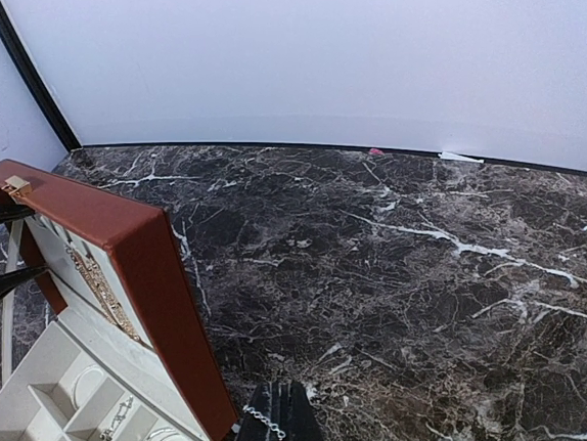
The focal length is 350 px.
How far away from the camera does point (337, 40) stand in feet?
1.31

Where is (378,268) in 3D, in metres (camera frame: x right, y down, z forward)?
(0.085, 0.048, 0.342)

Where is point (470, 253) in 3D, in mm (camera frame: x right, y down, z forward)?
(183, 34, 329)

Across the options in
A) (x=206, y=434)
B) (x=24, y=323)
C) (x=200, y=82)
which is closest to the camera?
(x=206, y=434)

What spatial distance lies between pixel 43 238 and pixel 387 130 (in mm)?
438

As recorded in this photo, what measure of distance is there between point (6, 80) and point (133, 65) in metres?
0.37

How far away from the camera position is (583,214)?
322mm

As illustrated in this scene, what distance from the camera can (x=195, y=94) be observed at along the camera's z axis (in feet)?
1.77

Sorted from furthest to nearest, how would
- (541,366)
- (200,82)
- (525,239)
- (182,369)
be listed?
(200,82) → (525,239) → (541,366) → (182,369)

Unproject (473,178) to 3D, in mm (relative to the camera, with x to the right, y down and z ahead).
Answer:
(226, -52, 398)

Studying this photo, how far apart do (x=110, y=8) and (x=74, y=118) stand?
0.35 meters

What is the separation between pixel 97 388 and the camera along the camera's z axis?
0.26 metres

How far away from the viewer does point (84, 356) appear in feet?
1.07

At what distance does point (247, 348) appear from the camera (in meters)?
0.31

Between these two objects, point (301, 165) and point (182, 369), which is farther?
point (301, 165)

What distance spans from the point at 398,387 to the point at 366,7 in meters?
0.40

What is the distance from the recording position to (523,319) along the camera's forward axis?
0.27 m

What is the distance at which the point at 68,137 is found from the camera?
0.73 m

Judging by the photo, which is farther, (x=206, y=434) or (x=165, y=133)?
(x=165, y=133)

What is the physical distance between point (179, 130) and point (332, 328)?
473mm

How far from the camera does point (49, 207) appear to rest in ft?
0.46

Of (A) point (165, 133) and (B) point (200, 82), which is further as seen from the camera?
(A) point (165, 133)

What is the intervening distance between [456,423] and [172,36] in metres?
0.59
